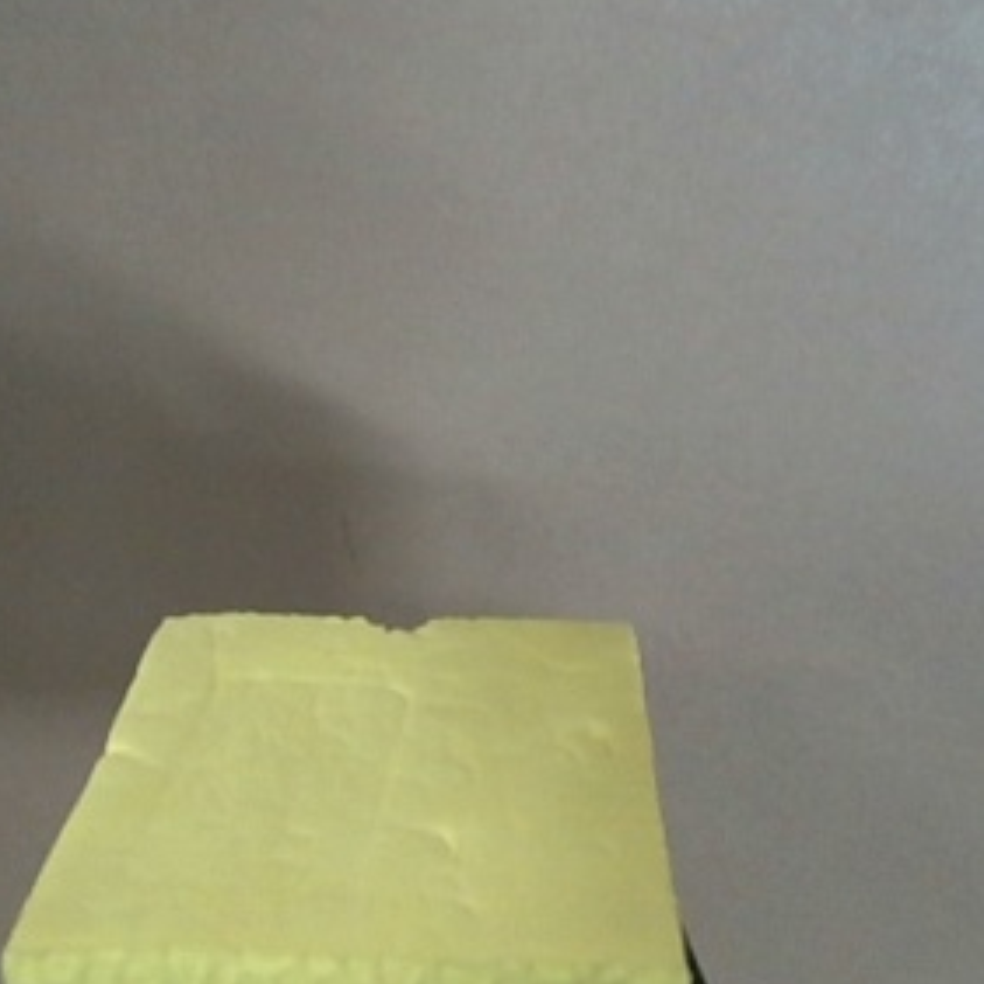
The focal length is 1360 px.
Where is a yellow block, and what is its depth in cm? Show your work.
Location: (344, 964)
Endpoints: (8, 947), (681, 947)
Size in the image = 681 - 8 = 673 px
Real size: about 5.6 cm
Depth = focal length * real size / size in the image = 1360 * 5.6 / 673 = 11.3 cm
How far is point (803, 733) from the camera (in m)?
0.25
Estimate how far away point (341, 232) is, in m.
0.22
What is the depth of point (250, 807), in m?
0.13
